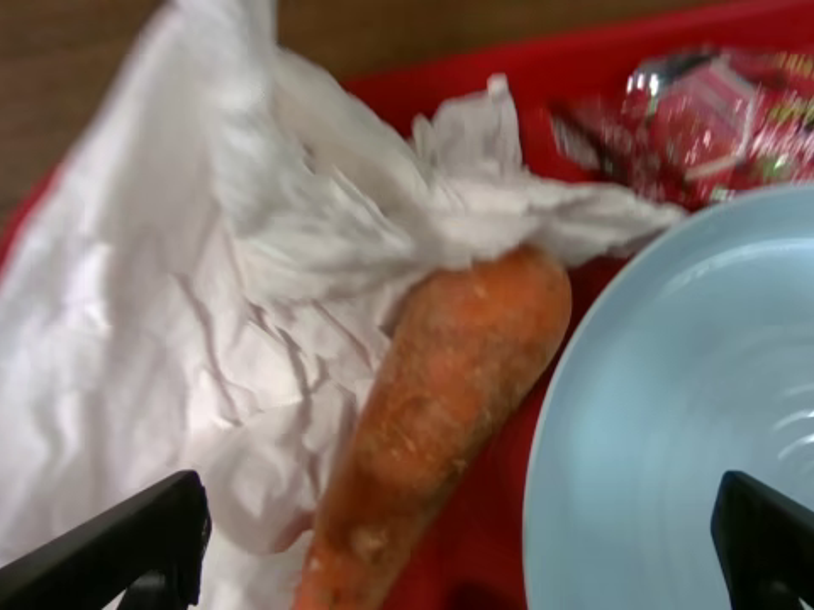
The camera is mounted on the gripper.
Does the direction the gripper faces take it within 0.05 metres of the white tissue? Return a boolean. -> false
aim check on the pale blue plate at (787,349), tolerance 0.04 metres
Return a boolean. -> false
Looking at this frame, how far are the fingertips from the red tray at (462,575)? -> approx 0.064 metres
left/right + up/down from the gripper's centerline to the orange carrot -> 0.005 metres right and 0.017 metres up in the gripper's own frame.
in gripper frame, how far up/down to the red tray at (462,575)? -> The up/down offset of the red tray at (462,575) from the tool axis, in gripper coordinates, is 0.057 metres down.
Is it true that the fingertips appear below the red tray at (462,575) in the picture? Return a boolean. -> False.
